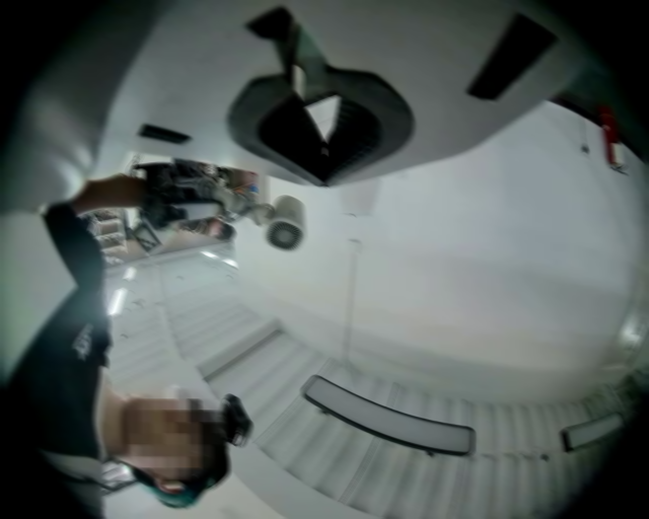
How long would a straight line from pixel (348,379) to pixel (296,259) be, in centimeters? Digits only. 128
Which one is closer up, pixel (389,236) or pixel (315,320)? pixel (389,236)
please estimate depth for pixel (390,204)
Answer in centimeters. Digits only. 92
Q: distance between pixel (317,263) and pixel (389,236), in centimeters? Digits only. 65
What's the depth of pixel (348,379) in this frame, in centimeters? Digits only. 123
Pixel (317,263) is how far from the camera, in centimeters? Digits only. 134
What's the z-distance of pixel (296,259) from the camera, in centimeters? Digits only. 147
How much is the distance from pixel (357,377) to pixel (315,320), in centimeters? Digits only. 74
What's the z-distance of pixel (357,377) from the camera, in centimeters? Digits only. 131
